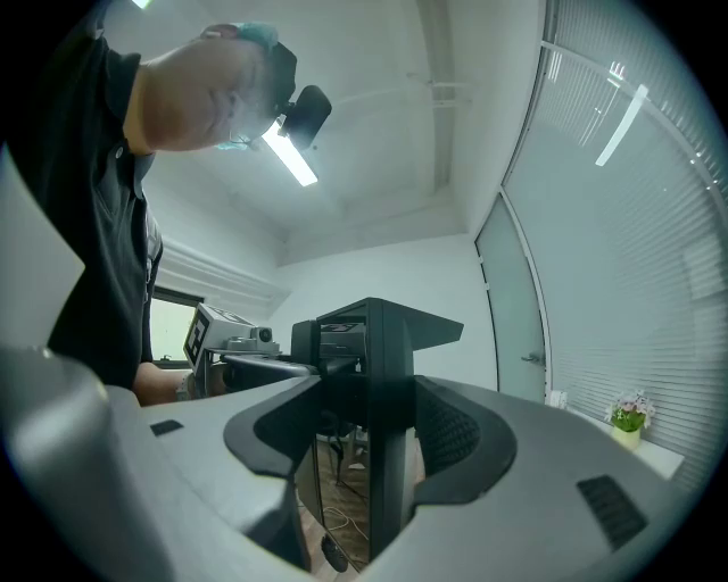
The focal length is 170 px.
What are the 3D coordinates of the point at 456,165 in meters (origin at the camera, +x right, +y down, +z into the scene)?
(1.224, -1.682, 1.870)

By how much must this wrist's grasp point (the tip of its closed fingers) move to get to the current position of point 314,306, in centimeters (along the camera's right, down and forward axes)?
(-76.9, 20.2, 240.5)

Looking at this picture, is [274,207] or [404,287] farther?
[274,207]

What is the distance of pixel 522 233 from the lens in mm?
966

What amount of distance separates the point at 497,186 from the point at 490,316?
139.0 centimetres

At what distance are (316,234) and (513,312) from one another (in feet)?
9.87

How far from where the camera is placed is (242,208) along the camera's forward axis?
2269 mm

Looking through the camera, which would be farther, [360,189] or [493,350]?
[360,189]

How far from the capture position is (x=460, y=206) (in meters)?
2.16

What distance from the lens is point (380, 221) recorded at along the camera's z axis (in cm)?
259.9

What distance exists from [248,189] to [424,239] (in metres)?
2.73

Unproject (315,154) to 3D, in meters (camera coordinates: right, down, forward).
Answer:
(-0.656, -1.762, 1.846)

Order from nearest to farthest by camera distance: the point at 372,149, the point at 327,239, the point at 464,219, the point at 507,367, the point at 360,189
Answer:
the point at 507,367 → the point at 372,149 → the point at 464,219 → the point at 360,189 → the point at 327,239

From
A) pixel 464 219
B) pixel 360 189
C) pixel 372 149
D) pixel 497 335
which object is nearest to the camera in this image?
pixel 497 335

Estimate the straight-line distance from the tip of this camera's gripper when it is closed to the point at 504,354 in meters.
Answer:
2.04

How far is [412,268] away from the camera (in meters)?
2.20

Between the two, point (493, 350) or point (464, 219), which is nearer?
point (493, 350)

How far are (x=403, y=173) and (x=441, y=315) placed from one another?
210.5cm

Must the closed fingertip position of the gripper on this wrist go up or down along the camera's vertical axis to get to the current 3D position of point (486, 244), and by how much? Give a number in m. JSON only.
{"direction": "up", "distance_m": 0.552}

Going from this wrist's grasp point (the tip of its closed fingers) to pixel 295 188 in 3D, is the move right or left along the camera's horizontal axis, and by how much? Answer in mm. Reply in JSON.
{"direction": "left", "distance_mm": 1064}

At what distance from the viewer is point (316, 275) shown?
2645 millimetres

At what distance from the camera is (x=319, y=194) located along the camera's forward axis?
2216 mm

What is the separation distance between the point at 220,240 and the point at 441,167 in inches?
133.47

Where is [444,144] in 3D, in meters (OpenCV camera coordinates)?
(1.031, -1.915, 1.759)

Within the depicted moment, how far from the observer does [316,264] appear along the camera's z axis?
270.9cm

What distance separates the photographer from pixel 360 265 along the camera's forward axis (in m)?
2.45

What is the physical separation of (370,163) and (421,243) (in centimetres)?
134.2
